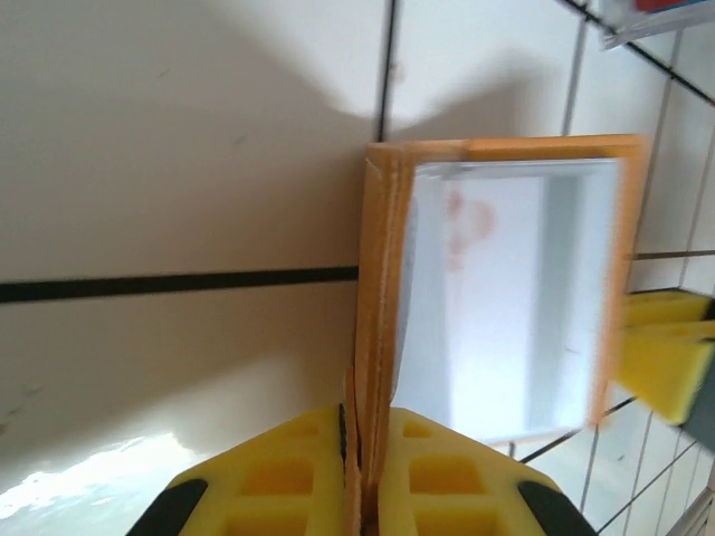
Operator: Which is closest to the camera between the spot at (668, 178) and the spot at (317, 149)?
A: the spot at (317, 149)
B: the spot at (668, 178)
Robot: A
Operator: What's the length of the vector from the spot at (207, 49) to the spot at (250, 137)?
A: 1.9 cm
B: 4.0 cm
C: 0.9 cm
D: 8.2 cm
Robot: A
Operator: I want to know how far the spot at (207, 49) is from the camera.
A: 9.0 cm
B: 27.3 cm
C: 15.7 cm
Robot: A
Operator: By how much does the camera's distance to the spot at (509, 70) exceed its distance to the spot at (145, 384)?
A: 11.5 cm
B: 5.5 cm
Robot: B
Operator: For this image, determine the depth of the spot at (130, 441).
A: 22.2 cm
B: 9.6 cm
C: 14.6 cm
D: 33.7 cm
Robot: B
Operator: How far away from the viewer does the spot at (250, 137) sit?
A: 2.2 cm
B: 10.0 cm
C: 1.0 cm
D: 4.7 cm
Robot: B
